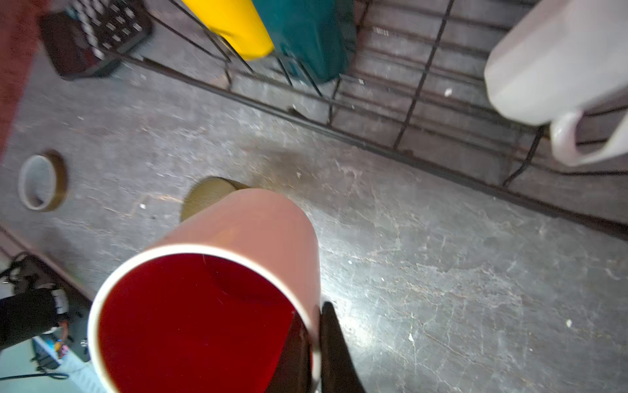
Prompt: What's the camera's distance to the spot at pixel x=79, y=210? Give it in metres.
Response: The spot at pixel x=79, y=210 sits about 0.357 m away.

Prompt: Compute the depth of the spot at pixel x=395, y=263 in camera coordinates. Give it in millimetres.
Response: Around 241 mm.

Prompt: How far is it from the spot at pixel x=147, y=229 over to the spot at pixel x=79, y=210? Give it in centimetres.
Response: About 14.1 cm, straight-line.

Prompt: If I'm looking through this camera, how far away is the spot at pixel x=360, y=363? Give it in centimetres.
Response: Close to 24.6 cm.

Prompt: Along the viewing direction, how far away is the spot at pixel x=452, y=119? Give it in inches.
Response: I'd estimate 9.1 in.

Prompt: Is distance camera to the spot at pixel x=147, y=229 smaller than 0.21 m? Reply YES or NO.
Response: NO.

